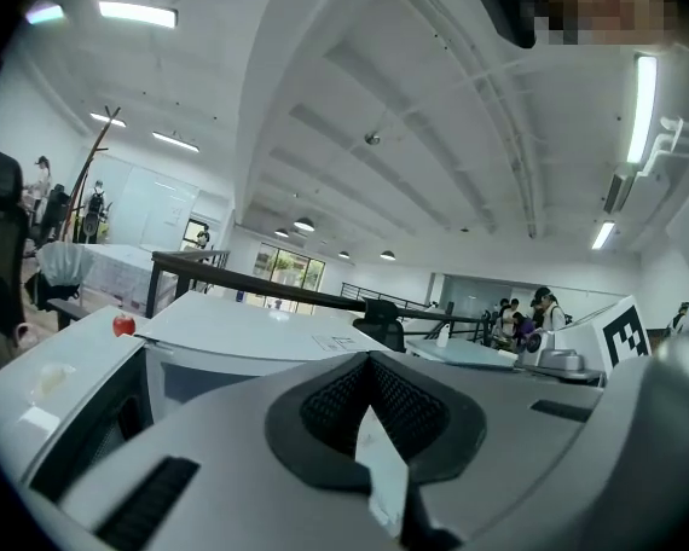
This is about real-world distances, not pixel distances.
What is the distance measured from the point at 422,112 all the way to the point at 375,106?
0.669m

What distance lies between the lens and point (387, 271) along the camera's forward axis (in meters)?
5.992

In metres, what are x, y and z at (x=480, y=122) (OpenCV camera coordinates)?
(1.736, -1.994, 1.524)

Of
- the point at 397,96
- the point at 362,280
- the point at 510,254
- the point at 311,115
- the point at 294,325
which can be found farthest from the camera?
the point at 362,280

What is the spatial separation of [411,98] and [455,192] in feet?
7.380

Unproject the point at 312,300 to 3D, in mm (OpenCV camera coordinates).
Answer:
(-187, 145, 1061)

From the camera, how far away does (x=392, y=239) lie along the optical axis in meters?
6.094

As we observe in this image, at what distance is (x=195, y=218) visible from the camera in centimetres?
390.3

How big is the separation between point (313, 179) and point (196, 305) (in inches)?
177.86

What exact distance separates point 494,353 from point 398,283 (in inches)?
169.10

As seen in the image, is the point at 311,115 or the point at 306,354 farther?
the point at 311,115

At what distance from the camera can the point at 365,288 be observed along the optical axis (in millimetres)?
5978

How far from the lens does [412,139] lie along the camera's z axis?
231.5cm

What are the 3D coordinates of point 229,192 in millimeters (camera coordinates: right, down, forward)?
(-2950, -2024, 3990)

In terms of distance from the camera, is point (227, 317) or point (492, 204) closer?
point (227, 317)

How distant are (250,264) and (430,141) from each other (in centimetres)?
573.1

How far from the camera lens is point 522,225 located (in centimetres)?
331.5

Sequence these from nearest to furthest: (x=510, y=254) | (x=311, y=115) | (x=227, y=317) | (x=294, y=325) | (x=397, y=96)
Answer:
(x=227, y=317), (x=294, y=325), (x=397, y=96), (x=311, y=115), (x=510, y=254)

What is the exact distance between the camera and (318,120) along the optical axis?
2.450 metres

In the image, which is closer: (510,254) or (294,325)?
(294,325)

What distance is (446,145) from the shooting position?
2183 mm

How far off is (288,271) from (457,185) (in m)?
5.208

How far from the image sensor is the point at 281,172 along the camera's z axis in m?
4.050
